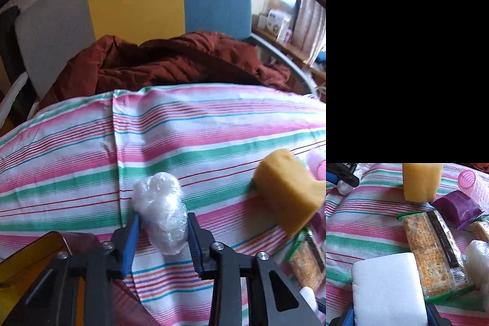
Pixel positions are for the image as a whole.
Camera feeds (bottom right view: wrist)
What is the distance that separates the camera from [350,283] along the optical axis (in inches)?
5.15

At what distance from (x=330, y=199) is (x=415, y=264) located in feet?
0.684

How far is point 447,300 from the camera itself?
12.5 cm

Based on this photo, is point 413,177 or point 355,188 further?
point 355,188

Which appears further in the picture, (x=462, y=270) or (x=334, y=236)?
(x=334, y=236)

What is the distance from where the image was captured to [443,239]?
14.3cm

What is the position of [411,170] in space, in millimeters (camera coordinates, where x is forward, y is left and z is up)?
(159, -7, 94)

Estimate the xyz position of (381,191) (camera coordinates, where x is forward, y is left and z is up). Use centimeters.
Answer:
(22.2, 4.1, 9.1)

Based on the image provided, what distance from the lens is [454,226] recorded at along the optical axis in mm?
180

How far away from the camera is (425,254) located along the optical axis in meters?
0.134

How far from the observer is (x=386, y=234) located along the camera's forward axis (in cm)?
16.9

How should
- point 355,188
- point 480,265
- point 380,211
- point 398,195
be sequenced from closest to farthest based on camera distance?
point 480,265, point 380,211, point 398,195, point 355,188

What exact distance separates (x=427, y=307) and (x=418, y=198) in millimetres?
134

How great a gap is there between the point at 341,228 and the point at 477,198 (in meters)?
0.191

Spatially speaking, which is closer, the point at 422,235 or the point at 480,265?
the point at 480,265

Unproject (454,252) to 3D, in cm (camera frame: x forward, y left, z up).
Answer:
(13.4, -4.7, -0.7)

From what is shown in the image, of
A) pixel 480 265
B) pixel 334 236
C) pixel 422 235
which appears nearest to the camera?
pixel 480 265

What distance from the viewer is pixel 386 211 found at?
0.631 feet

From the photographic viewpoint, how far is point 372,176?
9.98 inches

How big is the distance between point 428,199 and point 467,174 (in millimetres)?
73

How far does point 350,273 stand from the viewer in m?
0.138

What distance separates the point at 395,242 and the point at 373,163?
275 millimetres

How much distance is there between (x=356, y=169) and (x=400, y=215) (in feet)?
0.705
